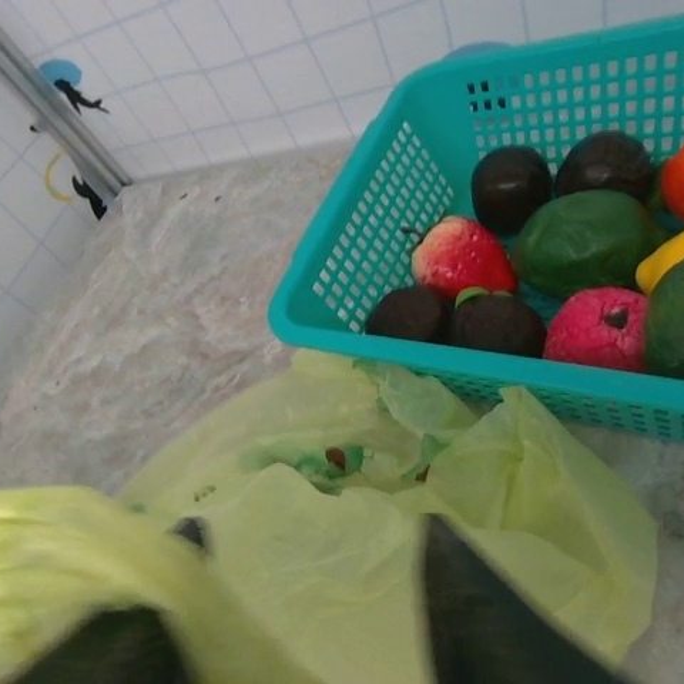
The side offset from the fingertips to the teal plastic basket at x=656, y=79 works out to 217 mm right.
The along-axis distance from the fingertips to the teal plastic basket works out to 318 mm.
From the wrist cam's viewpoint, getting the tool on the teal plastic basket means going up.
